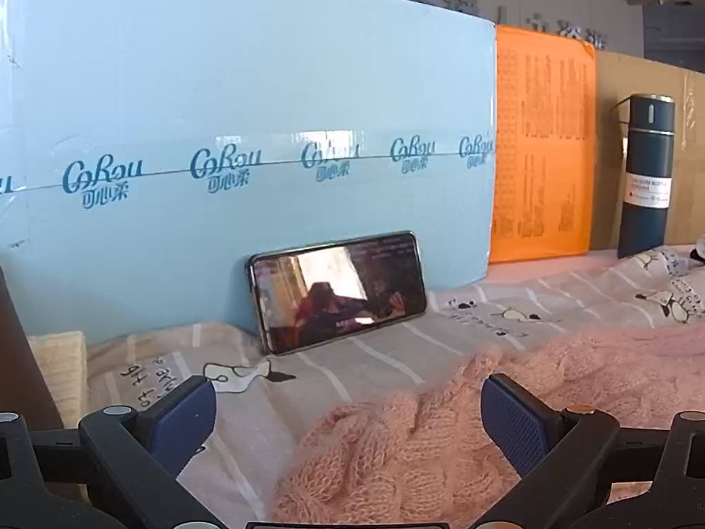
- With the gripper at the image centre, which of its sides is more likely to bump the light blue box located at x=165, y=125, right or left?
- left
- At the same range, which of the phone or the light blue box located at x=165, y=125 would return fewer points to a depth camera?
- the phone
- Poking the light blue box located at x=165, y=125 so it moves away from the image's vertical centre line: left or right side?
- right
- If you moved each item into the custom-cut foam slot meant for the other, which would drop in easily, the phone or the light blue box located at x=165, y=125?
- the phone
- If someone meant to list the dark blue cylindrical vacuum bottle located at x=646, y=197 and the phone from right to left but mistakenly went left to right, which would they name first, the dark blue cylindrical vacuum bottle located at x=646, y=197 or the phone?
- the phone
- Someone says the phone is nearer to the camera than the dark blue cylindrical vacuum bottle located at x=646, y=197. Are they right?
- yes
